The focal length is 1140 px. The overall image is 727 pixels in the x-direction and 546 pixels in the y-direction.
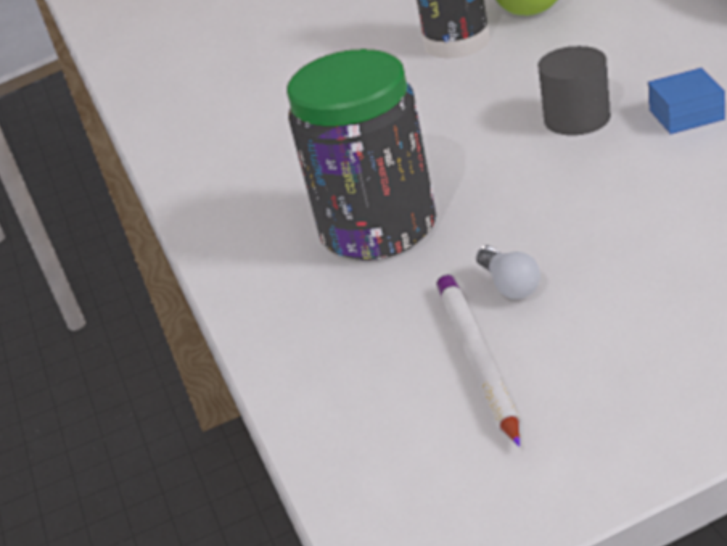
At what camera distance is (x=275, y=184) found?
83.5cm

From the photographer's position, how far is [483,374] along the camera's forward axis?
0.616m

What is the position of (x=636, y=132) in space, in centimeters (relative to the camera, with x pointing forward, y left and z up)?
(79.9, -19.5, 10.0)

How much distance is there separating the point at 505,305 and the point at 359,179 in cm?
11.7

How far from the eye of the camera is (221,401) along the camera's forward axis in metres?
1.679

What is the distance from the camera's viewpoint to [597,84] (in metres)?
0.790

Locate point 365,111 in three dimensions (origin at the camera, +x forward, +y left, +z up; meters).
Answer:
(0.671, -0.001, 0.095)

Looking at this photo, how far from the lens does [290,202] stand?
0.812 m

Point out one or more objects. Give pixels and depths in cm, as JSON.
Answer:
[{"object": "bulb", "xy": [510, 271], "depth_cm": 66.1}, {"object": "jar", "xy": [361, 153], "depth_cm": 68.2}]

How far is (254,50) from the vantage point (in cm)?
102.2

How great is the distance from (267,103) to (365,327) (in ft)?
1.031

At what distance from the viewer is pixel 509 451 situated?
0.584m

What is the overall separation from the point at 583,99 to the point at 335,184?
207 millimetres

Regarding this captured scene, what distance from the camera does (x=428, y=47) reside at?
0.950 meters

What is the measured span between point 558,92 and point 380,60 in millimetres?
157
